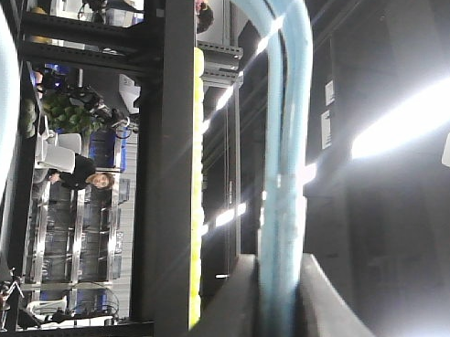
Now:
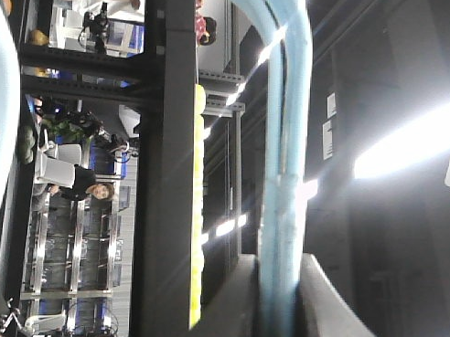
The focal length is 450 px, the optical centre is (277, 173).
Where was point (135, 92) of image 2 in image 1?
[136, 60]
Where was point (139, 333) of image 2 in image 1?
[140, 299]
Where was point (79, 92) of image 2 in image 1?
[80, 60]
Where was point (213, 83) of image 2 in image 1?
[212, 55]
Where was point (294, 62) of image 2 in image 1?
moved
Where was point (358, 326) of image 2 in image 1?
on the gripper
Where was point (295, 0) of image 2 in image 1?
moved
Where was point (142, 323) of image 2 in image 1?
[143, 288]
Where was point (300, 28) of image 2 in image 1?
moved
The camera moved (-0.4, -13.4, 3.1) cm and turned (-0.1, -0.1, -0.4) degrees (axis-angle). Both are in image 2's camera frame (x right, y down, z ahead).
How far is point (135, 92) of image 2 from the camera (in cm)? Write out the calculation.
Match in image 1: (136, 60)
Lens distortion: small
Corrected for the turn = (136, 60) rotated by (0.1, 0.1, 0.4) degrees = (138, 58)
Disparity in y = 58 − 92 = -34 px
Pixels from centre = 58 − 173 = -115 px
Depth = (focal length × move down − pixels from centre × move ahead) / disparity = (450 × (-13.4) − (-115) × 3.1) / (-34) = (-6030 − (-356.5)) / (-34) = -5673.5 / (-34) = 166.9 cm
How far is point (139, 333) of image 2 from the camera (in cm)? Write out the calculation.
Match in image 1: (140, 299)
Lens distortion: small
Corrected for the turn = (140, 299) rotated by (0.1, 0.1, 0.4) degrees = (140, 297)
Disparity in y = 297 − 333 = -36 px
Pixels from centre = 297 − 173 = 124 px
Depth = (focal length × move down − pixels from centre × move ahead) / disparity = (450 × (-13.4) − 124 × 3.1) / (-36) = (-6030 − 384.4) / (-36) = -6414.4 / (-36) = 178.2 cm
